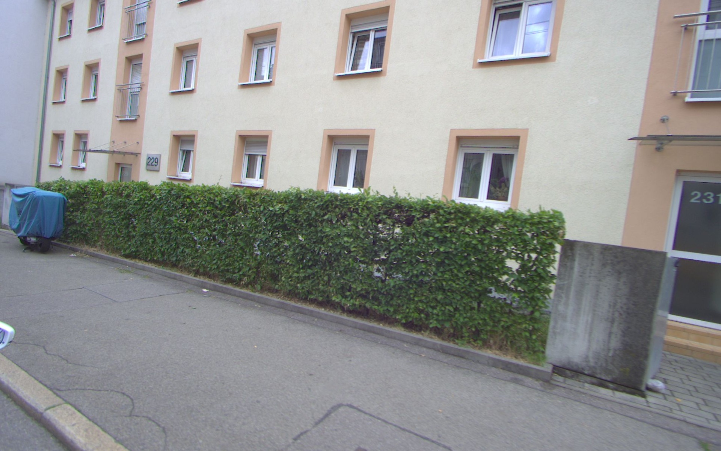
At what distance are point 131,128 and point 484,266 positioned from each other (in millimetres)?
13308

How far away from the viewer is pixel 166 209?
6.90 meters

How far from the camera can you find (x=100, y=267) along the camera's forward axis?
7.41m

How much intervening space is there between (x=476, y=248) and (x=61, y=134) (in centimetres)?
1851

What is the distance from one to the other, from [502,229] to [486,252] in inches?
12.3

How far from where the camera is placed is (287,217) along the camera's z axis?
5.36 metres

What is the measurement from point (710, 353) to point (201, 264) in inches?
297

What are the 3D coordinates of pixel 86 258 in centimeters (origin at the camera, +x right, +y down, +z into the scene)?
(-611, 48, 820)

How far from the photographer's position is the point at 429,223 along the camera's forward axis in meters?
4.28

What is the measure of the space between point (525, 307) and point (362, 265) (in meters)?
2.13

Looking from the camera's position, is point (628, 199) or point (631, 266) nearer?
point (631, 266)

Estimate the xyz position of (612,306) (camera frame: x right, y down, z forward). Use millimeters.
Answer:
(2371, 643, 3515)

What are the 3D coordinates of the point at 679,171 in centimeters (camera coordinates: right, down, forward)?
(454, -88, 530)

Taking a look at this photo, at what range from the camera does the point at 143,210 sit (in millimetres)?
7499

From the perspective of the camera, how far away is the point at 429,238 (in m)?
4.33

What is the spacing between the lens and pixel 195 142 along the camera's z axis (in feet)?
35.7

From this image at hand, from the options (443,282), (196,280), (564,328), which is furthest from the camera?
(196,280)

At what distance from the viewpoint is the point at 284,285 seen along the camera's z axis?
5606mm

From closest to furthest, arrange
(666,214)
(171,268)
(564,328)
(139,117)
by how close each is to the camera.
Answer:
(564,328) < (666,214) < (171,268) < (139,117)

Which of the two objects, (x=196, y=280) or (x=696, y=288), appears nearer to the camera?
(x=196, y=280)

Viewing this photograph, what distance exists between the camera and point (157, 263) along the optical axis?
7.50m

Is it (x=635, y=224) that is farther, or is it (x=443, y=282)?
(x=635, y=224)

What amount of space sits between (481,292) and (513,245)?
60 cm
